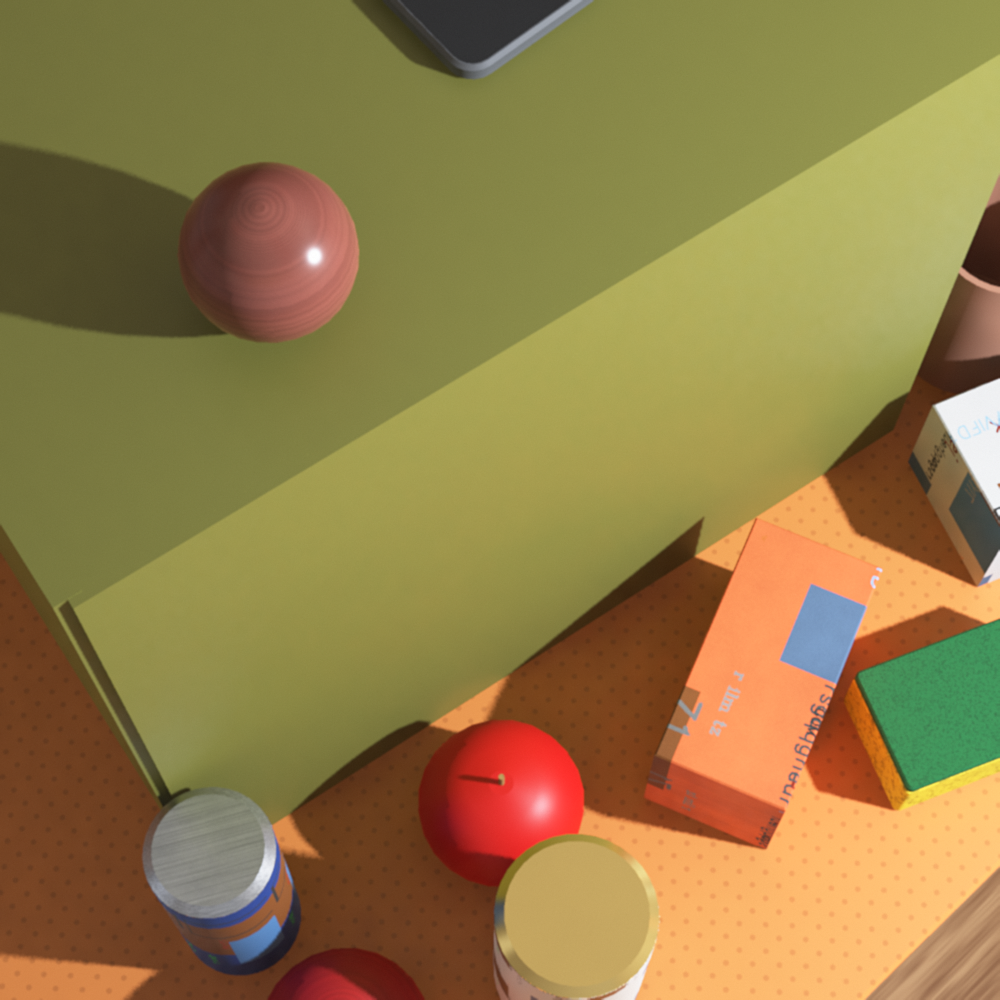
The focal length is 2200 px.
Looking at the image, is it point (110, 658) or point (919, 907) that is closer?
point (110, 658)

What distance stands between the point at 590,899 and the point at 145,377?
0.30m

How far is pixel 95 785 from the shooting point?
1018 mm

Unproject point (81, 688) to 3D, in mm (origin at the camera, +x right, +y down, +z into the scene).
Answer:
(-197, 89, 1036)

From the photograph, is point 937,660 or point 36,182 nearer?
point 36,182

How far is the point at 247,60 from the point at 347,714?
30.5cm

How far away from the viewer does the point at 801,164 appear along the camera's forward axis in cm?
74.0

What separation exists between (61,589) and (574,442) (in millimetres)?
224

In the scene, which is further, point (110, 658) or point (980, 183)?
point (980, 183)

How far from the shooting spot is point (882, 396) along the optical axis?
40.38 inches

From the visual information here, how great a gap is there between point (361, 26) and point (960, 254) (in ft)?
0.96

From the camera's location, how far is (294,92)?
0.75m

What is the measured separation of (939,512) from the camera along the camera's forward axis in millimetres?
1066

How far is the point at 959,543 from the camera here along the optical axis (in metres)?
1.06

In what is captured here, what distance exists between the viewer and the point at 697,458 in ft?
3.06

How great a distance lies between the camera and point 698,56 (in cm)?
75.6

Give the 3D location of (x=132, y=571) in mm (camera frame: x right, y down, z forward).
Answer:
(-114, 22, 683)

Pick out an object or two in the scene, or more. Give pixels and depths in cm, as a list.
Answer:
- box (761, 683): 96.1 cm
- ball (268, 252): 66.6 cm
